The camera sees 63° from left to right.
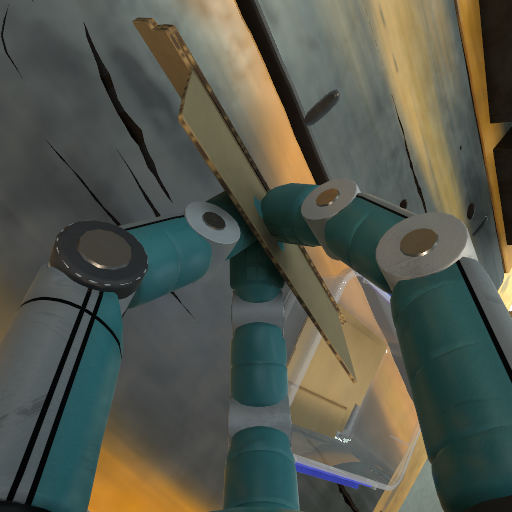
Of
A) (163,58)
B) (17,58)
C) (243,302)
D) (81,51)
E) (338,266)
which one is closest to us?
(243,302)

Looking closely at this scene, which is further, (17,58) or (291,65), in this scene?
(291,65)

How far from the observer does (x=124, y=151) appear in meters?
0.305

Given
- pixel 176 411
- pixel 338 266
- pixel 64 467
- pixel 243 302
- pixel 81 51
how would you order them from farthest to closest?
pixel 338 266
pixel 176 411
pixel 81 51
pixel 243 302
pixel 64 467

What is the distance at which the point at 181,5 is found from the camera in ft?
1.043

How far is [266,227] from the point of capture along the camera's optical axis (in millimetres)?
127

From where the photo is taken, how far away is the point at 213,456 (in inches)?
15.73

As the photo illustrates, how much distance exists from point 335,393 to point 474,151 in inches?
17.57

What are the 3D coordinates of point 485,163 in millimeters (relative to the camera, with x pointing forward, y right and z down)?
(696, 384, -155)

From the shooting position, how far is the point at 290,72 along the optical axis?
39.6cm

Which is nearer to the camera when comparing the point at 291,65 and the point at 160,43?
the point at 160,43

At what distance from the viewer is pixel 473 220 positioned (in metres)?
0.689

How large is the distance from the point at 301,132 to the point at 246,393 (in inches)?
14.01

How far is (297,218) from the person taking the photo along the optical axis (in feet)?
0.379

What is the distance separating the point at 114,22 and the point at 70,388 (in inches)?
11.85

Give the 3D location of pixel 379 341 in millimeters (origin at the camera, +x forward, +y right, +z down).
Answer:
(539, 160, 111)

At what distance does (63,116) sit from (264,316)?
8.89 inches

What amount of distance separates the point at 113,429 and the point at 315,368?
22.0 cm

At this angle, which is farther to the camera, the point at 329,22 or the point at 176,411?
the point at 329,22

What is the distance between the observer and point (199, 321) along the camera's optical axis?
36.8cm

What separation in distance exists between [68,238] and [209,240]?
34 millimetres

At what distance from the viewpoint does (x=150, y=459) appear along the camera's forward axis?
1.165 feet

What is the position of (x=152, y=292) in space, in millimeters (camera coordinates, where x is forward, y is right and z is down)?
(90, -22, 8)
